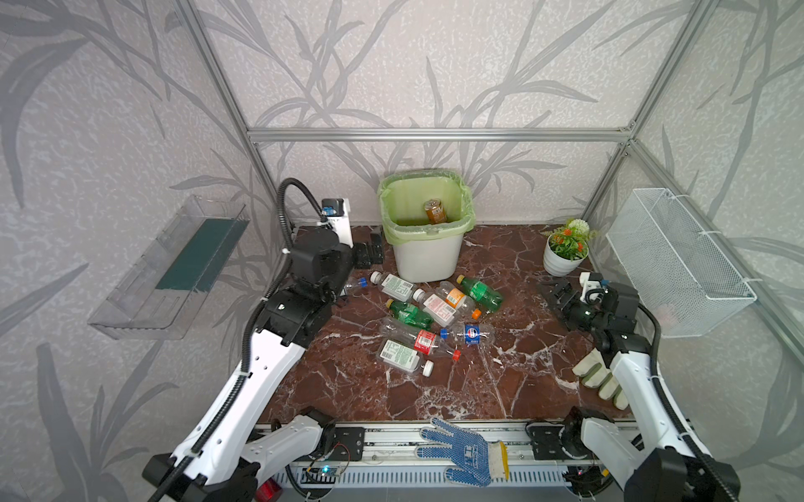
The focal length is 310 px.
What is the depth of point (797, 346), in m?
0.542
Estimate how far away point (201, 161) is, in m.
0.801
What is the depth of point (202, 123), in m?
0.805
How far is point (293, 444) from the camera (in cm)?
56.4
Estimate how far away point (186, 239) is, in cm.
74.8
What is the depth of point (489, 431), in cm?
78.3
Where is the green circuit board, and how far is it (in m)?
(321, 473), 0.715 m
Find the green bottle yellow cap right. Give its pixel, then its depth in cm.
(488, 299), 96.2 cm
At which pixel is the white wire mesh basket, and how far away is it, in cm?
(682, 289), 79.1 cm
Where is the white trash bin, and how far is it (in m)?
(426, 260), 1.011 m
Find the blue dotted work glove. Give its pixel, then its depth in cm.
(476, 460), 72.5 cm
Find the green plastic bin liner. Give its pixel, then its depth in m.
(403, 198), 1.024 m
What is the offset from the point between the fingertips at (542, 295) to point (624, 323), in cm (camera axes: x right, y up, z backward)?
8.5, -2.8, 20.0
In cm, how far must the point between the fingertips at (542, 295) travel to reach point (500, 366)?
24.1
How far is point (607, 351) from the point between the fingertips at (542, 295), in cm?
24.4
